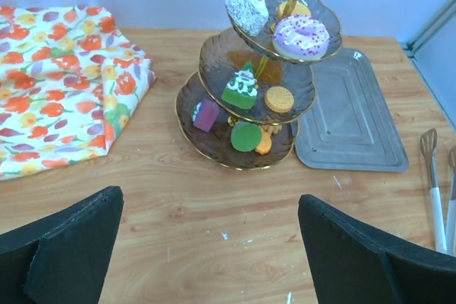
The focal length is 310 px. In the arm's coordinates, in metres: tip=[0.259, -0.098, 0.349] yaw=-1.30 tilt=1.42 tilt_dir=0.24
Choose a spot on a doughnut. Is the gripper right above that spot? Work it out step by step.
Doughnut: pixel (300, 35)
Going straight down, the gripper lands at: (164, 292)
Error right in the image ≈ 0.118 m
Error up in the image ≈ 0.250 m
Image right, in the arm's axes = (cos(yaw), sin(yaw)) = (cos(-1.30), sin(-1.30)) = (0.267, -0.964)
Image up, in the arm's axes = (-sin(yaw), cos(yaw)) = (0.964, 0.267)
Move = error right × image right + error up × image up = 0.118 × (0.267, -0.964) + 0.250 × (0.964, 0.267) = (0.273, -0.047) m
Goal = tip + move = (0.259, -0.098) + (0.273, -0.047) = (0.532, -0.145) m
Length of the move = √(0.273² + (-0.047)²) = 0.277 m
Lined up (within 0.02 m)? 0.277 ≥ 0.02, so no
